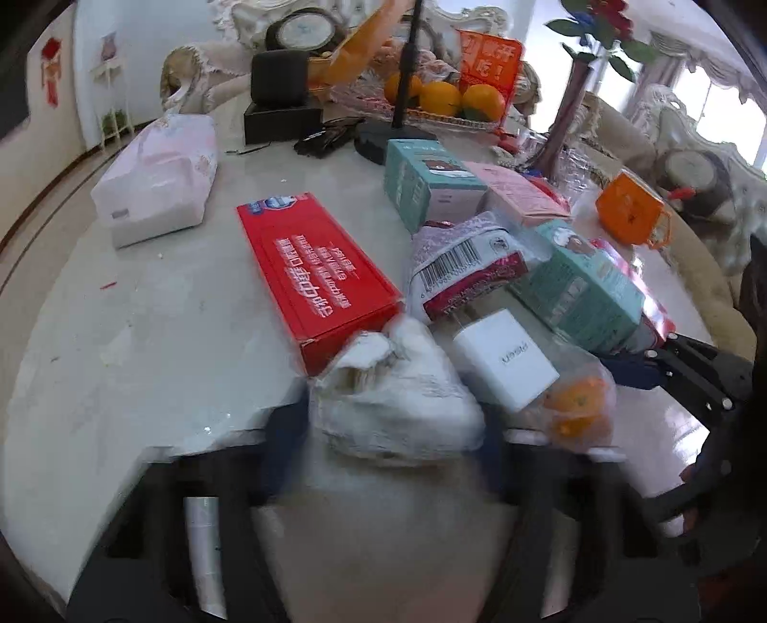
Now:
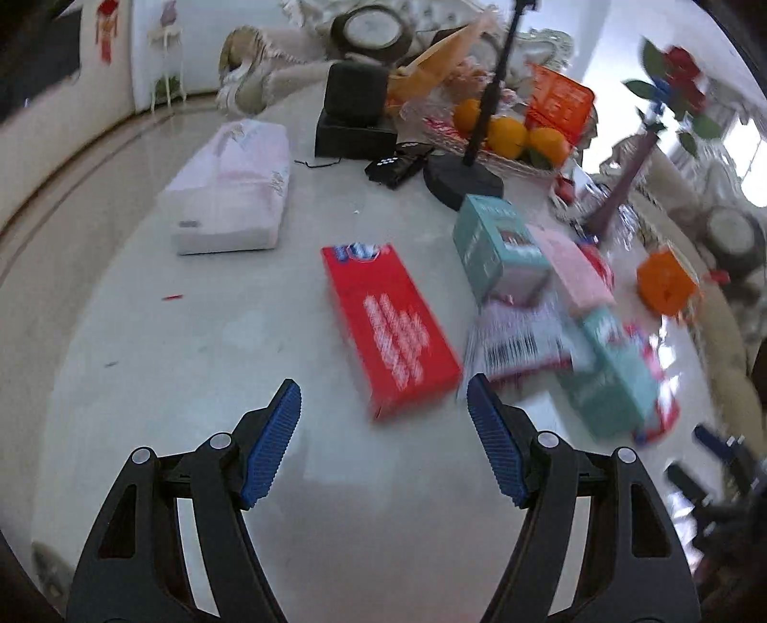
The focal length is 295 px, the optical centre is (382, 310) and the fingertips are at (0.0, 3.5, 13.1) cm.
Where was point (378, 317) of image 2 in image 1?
[291, 254]
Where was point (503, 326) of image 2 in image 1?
[438, 244]
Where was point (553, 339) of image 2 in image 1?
[497, 242]
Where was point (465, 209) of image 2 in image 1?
[389, 155]
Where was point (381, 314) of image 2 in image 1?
[296, 251]
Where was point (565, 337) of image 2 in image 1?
[512, 239]
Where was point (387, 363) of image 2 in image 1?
[302, 294]
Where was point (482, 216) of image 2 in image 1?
[405, 153]
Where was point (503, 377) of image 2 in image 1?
[446, 297]
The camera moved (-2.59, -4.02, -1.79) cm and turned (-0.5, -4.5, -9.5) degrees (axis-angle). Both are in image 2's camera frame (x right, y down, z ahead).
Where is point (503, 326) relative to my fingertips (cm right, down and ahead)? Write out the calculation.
Match in image 1: (438, 244)
Lens distortion: small
With the camera's turn undone = (438, 244) rotated by (0.5, 4.5, 9.5) degrees = (473, 252)
Parallax in y = 252 − 326 = -74 px
Pixels from centre = 252 − 310 = -58 px
Depth = (focal length × move down − pixels from centre × move ahead) ÷ parallax = (295 × (-4.02) − (-58) × (-1.79)) ÷ (-74) = (-1185.9 − 103.82) ÷ (-74) = -1289.72 ÷ (-74) = 17.4 cm
Right of the camera ≈ 7.5 cm
Down from the camera ≈ 1.0 cm
From the fingertips = (right, down, depth) − fingertips = (7.5, 1.0, 17.4) − (0.0, 3.5, 13.1) = (7.5, -2.5, 4.3) cm
Between the fingers? no
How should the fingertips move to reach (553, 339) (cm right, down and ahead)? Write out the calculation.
Match in image 1: (497, 242)
Lens distortion: too large to triangulate
Estimated depth ≈ 14.5 cm
Right of the camera ≈ 9.5 cm
Down from the camera ≈ 1.6 cm
From the fingertips = (right, down, depth) − fingertips = (9.5, 1.6, 14.5) − (0.0, 3.5, 13.1) = (9.5, -1.9, 1.4) cm
Between the fingers? no
